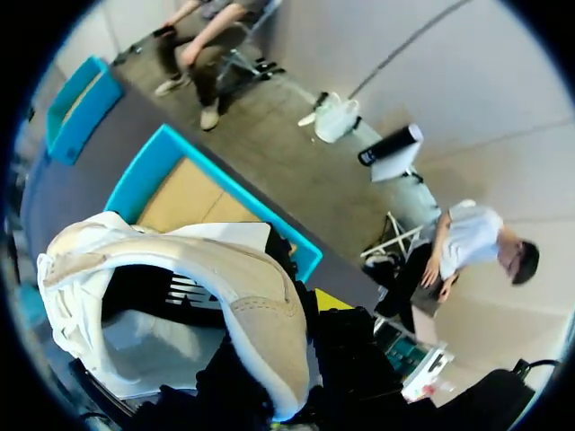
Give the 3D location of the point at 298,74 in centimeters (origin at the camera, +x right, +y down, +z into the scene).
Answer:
(-1.4, -116.1, 116.7)

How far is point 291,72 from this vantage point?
1.180 metres

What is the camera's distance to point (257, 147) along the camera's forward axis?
1.185 m

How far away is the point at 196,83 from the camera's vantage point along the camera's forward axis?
72.1cm

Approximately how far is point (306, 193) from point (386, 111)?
2.771 ft

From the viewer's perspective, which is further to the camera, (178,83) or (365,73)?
(178,83)

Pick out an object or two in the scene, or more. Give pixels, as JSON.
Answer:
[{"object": "shoe", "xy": [256, 306]}]

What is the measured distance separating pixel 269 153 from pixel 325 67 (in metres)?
0.758

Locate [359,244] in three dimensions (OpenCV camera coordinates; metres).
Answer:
(0.449, 0.181, 1.378)

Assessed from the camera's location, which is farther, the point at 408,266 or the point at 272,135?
the point at 272,135

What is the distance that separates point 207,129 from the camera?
1073mm

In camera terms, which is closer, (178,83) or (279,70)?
(178,83)

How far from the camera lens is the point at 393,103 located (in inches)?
38.87

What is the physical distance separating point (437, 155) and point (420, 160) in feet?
0.581

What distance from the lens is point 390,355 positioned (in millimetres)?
983

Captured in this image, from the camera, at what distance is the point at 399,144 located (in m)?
1.013

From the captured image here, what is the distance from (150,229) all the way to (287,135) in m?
1.141

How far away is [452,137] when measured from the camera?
2.894 ft
